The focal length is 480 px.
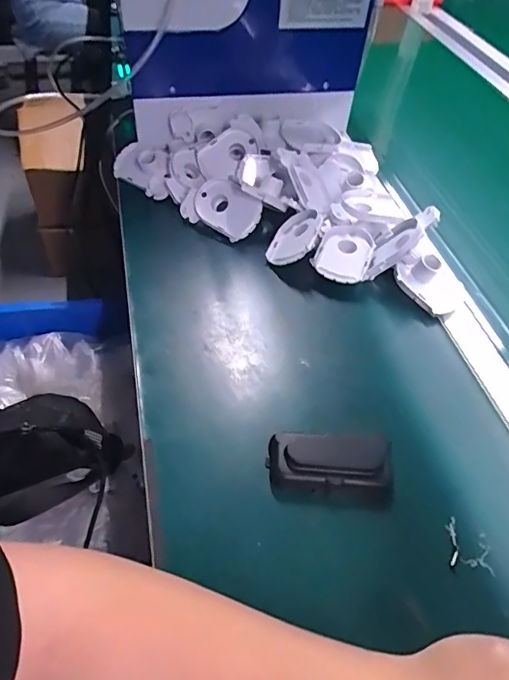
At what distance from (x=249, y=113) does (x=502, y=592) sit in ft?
1.983

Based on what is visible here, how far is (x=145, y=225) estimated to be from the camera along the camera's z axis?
635 millimetres

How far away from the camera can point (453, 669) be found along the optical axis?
26.9 cm

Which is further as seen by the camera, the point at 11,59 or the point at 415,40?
the point at 11,59

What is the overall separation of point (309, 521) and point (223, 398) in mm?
139

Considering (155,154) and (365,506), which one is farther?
(155,154)

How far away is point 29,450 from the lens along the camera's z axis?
1.839 feet

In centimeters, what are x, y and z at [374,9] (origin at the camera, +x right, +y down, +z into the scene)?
(15.5, -42.7, 62.7)

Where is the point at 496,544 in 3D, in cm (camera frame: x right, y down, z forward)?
(19.9, 16.8, 40.0)

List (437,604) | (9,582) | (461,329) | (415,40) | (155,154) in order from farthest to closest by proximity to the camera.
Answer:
(415,40) > (155,154) > (461,329) > (437,604) > (9,582)

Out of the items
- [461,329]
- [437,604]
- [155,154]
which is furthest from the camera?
[155,154]

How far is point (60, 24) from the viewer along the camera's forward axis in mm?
1297

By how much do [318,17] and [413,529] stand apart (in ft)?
1.908

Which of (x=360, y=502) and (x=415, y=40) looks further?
(x=415, y=40)

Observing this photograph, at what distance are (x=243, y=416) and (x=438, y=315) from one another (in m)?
0.257

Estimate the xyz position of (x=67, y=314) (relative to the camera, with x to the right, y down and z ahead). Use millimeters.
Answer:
(-281, -39, 730)

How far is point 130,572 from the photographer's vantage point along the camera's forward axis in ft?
0.944

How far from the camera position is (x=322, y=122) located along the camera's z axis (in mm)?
709

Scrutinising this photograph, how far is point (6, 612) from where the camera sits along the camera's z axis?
9.40 inches

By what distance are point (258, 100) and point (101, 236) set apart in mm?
829

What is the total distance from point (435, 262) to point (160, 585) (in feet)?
1.445

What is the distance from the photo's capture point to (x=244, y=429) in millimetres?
454

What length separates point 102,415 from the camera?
66.4cm
